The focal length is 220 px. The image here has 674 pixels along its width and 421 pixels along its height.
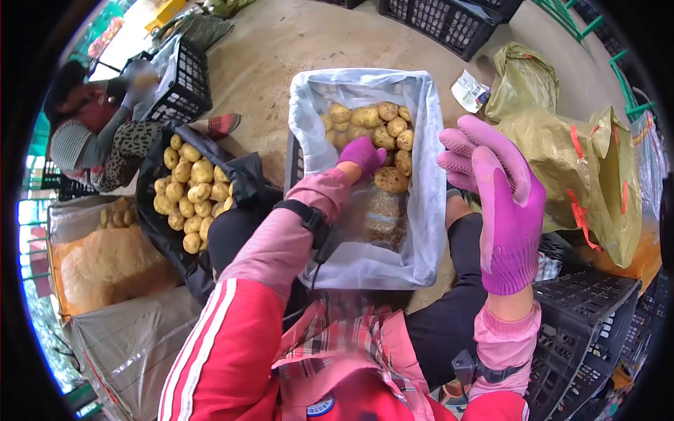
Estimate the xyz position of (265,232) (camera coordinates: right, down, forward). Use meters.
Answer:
(-0.105, 0.007, 0.267)

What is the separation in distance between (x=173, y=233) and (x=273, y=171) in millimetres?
419

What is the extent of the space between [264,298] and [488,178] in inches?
9.14

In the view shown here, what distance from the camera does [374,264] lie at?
0.483 meters

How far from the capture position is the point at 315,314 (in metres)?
0.426

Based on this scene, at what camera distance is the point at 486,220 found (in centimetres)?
13.3

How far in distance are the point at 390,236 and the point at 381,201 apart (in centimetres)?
11.5

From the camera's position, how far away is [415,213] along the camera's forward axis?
1.758ft

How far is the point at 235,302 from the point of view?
7.31 inches

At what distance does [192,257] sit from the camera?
522mm

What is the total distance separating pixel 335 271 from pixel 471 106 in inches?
30.17

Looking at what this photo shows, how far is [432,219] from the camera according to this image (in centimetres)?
42.3

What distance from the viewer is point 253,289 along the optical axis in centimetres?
20.6

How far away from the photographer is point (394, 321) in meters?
0.404

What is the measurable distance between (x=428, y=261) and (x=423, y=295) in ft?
1.021

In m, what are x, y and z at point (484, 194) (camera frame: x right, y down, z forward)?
(0.097, -0.023, 0.128)

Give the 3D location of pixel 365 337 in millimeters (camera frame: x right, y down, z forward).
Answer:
(38, 227, 401)

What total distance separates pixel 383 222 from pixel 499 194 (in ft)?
1.834
